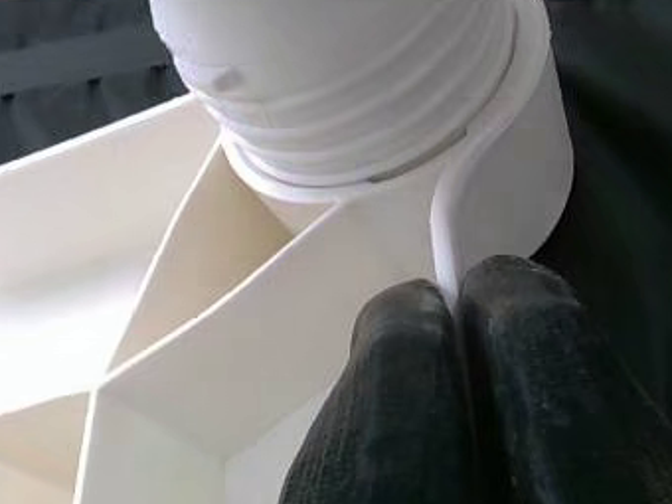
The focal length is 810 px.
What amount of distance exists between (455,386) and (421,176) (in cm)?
5.4

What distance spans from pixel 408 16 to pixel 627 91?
85 mm

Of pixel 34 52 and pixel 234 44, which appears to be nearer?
pixel 234 44

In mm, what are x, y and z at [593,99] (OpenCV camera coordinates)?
(56, -33, 170)

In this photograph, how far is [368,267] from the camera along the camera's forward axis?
126mm

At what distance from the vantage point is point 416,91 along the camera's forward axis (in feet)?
0.357

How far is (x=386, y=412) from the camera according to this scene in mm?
65

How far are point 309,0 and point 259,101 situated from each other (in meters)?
0.017

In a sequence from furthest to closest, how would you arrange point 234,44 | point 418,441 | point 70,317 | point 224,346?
1. point 70,317
2. point 224,346
3. point 234,44
4. point 418,441

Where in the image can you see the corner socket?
[518, 135]

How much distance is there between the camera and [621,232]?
14.9cm

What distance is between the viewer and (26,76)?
255mm

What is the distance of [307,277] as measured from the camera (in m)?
0.127

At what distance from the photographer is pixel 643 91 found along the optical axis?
166 mm

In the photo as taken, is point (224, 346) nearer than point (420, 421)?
No

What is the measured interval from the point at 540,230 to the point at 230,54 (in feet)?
0.228

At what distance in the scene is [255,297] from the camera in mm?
130

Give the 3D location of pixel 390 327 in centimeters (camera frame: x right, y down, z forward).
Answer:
(0.5, 0.7, 7.7)
